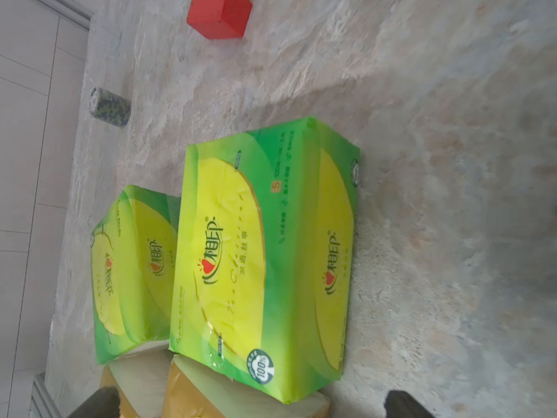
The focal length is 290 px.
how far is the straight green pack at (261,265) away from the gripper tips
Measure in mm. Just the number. 70
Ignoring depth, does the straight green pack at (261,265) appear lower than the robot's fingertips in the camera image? no
